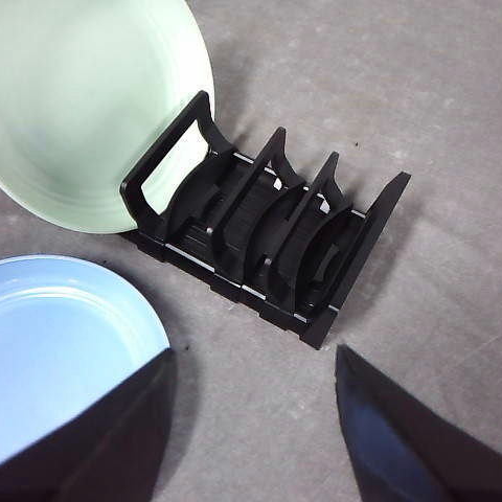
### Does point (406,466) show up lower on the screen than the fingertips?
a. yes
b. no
a

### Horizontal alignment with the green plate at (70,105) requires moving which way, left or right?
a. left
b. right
a

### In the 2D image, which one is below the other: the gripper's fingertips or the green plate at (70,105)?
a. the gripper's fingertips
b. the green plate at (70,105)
a

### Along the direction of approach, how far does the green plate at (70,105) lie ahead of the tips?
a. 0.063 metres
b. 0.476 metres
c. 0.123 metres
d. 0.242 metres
d

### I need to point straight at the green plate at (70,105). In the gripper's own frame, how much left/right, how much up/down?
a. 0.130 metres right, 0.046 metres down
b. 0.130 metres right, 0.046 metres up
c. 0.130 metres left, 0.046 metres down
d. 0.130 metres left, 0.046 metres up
d

